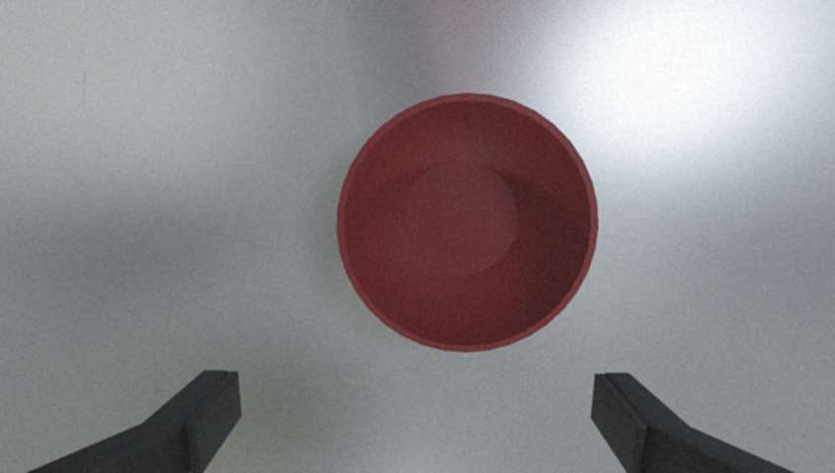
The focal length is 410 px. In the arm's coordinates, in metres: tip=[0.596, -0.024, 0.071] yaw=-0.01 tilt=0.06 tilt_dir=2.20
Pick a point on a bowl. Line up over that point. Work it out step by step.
Bowl: pixel (467, 222)
Spot straight below the gripper: (422, 298)
Offset right in the picture ≈ 0.022 m
Offset up in the picture ≈ 0.035 m
Picture right, in the arm's axes = (cos(yaw), sin(yaw)) = (cos(-0.01), sin(-0.01)) = (1.000, -0.010)
Picture up, in the arm's axes = (-sin(yaw), cos(yaw)) = (0.010, 1.000)
Move = offset right * picture right + offset up * picture up = 0.022 * (1.000, -0.010) + 0.035 * (0.010, 1.000) = (0.022, 0.035) m
Target = tip + move = (0.596, -0.024) + (0.022, 0.035) = (0.618, 0.011) m
Length of the move = sqrt(0.022^2 + 0.035^2) = 0.041 m
Already lined up (within 0.02 m)? 0.041 >= 0.02, so no
